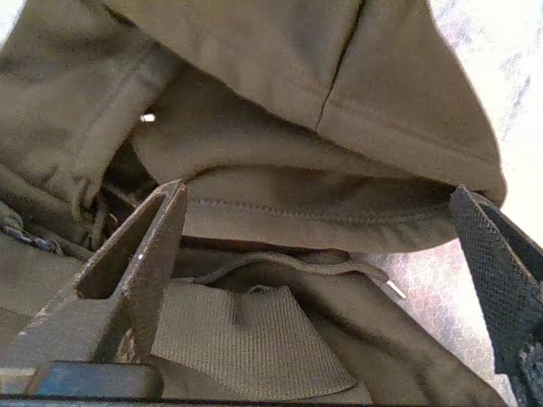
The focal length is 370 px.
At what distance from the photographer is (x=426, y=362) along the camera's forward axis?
0.682 feet

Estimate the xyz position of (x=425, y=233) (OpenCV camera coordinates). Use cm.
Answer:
(8.4, 1.6, 19.3)

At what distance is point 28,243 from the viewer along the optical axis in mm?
235

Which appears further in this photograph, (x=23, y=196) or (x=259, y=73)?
(x=23, y=196)

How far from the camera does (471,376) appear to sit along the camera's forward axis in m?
0.21

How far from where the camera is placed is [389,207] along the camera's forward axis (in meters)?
0.20

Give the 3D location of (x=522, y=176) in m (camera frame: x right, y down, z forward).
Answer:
(0.172, -0.019, 0.239)

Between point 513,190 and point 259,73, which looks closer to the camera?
point 259,73

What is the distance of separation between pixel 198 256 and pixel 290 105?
11.2 centimetres

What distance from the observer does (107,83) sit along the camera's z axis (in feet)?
0.70

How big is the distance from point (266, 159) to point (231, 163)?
0.067 feet

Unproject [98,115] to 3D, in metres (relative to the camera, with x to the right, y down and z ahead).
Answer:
(-0.100, -0.051, 0.213)

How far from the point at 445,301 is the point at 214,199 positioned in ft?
0.53

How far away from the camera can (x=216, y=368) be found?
0.18 meters

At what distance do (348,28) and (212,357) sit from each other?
0.559ft

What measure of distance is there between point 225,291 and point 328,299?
60mm

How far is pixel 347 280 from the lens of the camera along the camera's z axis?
0.21 m

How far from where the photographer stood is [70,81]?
0.22 metres

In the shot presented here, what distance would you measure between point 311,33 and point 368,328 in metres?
0.16

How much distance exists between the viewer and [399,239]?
7.74 inches
